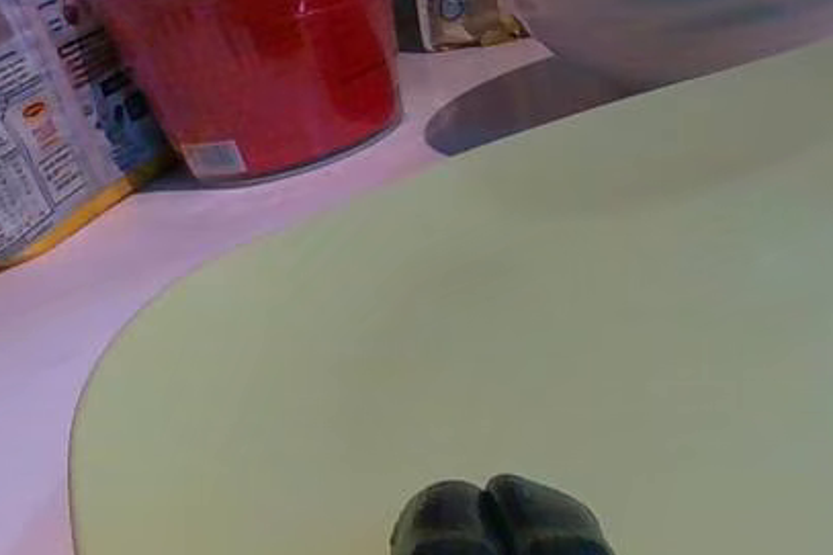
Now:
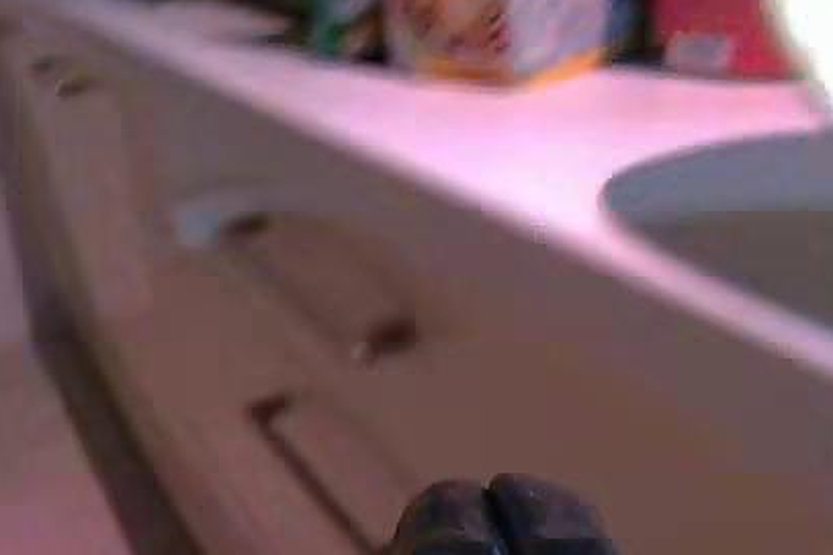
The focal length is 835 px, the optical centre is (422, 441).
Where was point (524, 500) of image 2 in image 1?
on the gripper
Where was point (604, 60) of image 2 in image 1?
[127, 190]
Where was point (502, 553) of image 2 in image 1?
on the gripper
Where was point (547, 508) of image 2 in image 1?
on the gripper
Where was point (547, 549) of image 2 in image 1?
on the gripper
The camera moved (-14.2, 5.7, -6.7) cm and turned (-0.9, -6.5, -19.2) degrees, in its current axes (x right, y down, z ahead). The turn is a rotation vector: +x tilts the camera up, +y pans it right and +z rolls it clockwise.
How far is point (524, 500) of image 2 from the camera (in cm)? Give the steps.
In image 1: it moves with the camera, so can't triangulate
Depth by eye ~ 8.6 cm
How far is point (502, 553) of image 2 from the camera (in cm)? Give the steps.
In image 1: it moves with the camera, so can't triangulate
Depth by eye ~ 7.8 cm
